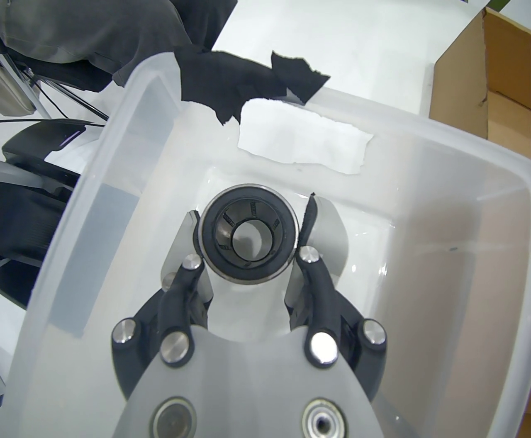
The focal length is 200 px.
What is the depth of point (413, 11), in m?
0.213
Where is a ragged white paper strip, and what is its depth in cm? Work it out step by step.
Location: (279, 131)
Opposite edges: (241, 119), (363, 158)
Size in pixels = sqrt((363 - 241)^2 + (158 - 119)^2) = 128 px
Real size: about 7.1 cm
Depth = focal length * real size / size in pixels = 200 * 7.1 / 128 = 11.1 cm
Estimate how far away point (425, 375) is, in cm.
9.8
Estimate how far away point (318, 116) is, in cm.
8.9
